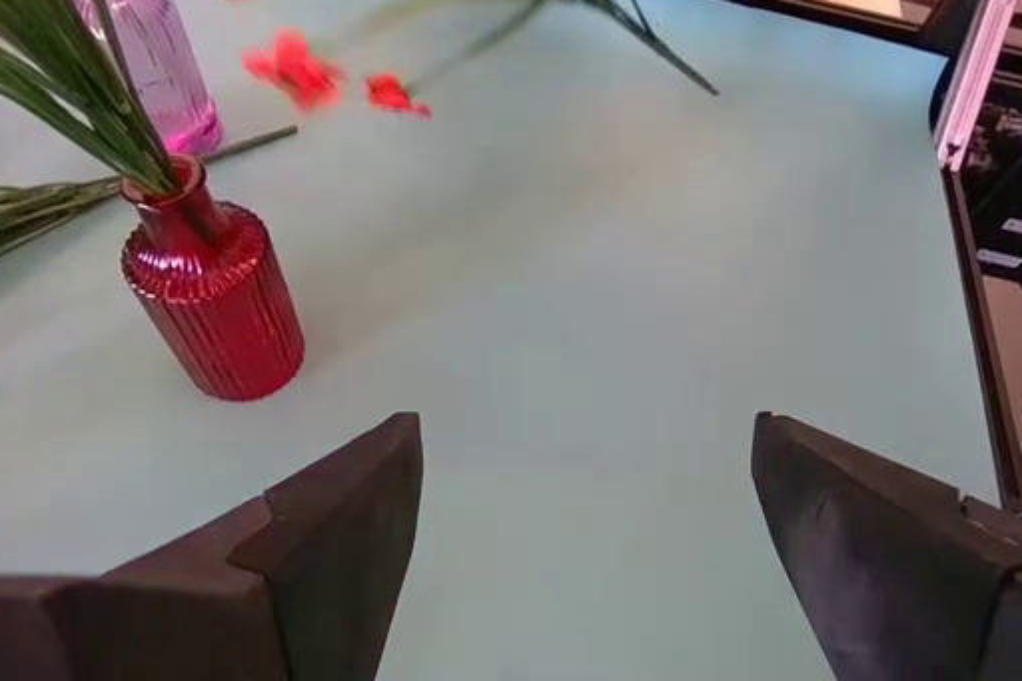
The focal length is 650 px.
Question: Check whether the red vase at <198, 258> measures more than 10 cm from side to side.
Answer: No.

Question: depth from camera for the red vase at <198, 258>
Answer: 25.9 cm, roughly.

